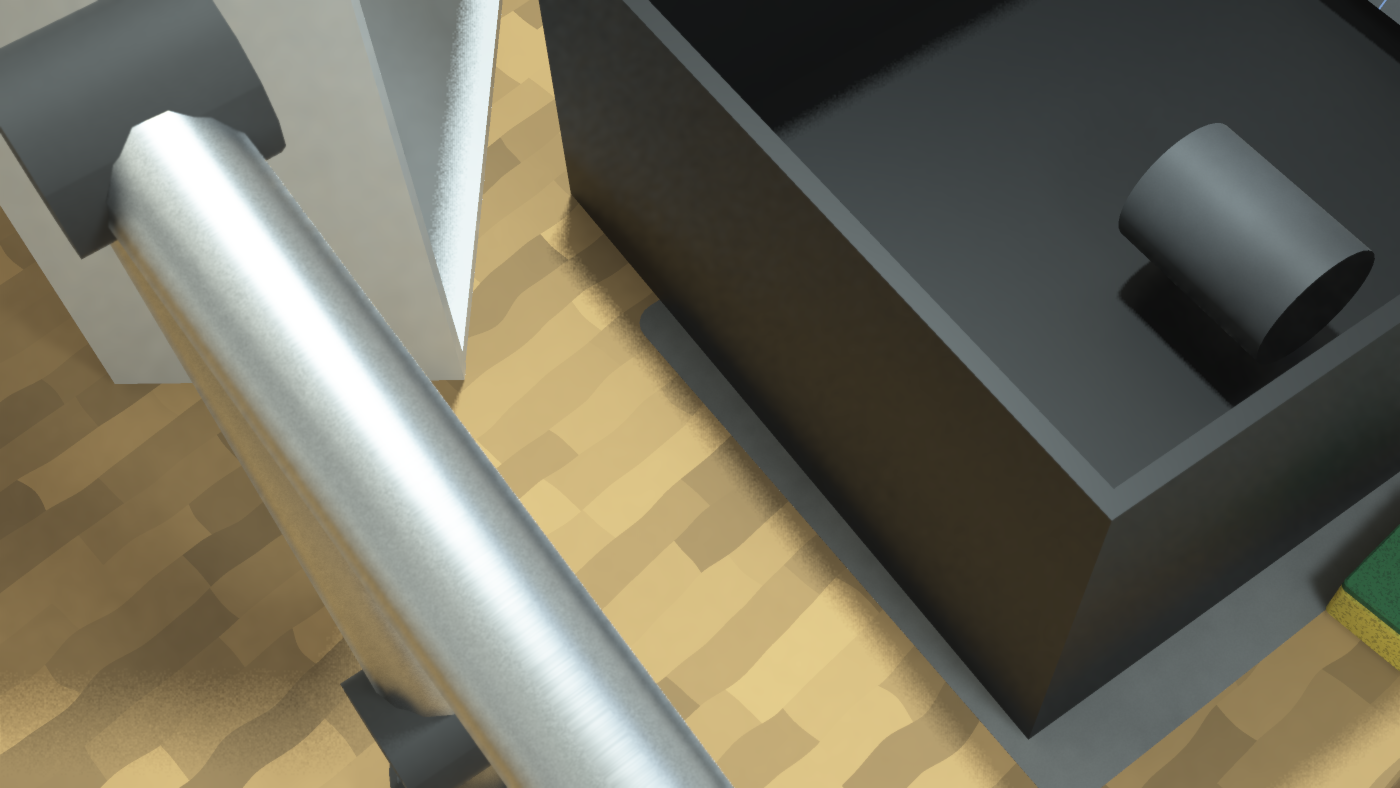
Width-wise, the mug comes in at 0.073 meters.
Tip to tip, the mug measures about 0.119 meters.
The camera depth at the mug is 0.789 meters.
